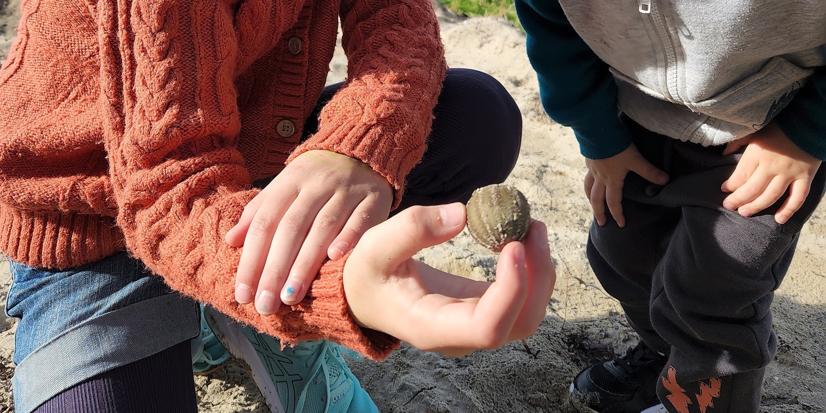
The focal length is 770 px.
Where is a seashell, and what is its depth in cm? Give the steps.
Pixel: (498, 216)
Endpoints: (490, 249), (505, 185)
Span in the image = sqrt((505 - 490)^2 + (249 - 185)^2) = 66 px
True span: about 3.8 cm
Distance from the camera = focal length * true span / span in the image = 770 * 3.8 / 66 = 44.3 cm
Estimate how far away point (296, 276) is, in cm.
45.1
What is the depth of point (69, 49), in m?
0.543
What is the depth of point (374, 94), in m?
0.561
